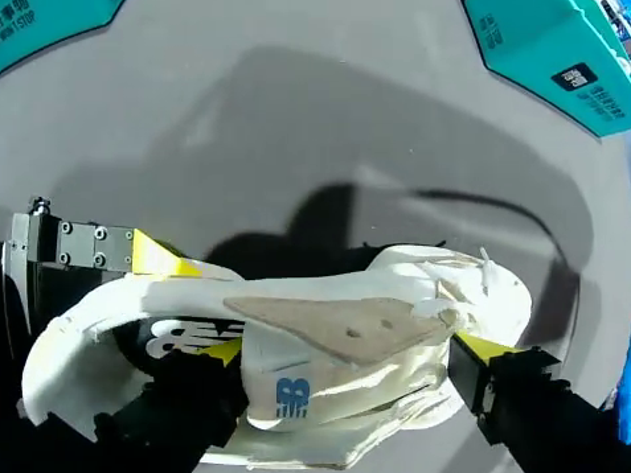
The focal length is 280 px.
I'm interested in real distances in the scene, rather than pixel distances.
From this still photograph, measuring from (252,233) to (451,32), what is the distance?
11.72 inches

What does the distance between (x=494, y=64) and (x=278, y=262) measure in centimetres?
30.4

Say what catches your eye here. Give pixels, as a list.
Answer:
- raised tongue [339, 319]

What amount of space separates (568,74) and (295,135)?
1.074 ft

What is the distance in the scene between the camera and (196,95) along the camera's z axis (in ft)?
0.562

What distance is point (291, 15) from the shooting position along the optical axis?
188mm

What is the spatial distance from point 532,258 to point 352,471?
275 millimetres

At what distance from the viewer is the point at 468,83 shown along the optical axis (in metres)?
0.224

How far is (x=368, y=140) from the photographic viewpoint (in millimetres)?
196

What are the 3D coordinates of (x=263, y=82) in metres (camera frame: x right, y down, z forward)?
(-0.041, -0.112, 0.182)

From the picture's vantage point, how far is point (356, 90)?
0.197 m

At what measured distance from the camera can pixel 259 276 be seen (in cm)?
17.7

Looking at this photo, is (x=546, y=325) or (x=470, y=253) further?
(x=546, y=325)

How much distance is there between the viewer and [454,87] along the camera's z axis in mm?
219

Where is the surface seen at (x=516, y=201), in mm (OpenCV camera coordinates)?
(200, -36, 228)

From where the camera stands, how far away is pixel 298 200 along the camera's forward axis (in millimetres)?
184

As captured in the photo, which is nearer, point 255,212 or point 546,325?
point 255,212

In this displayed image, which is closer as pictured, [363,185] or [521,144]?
[363,185]
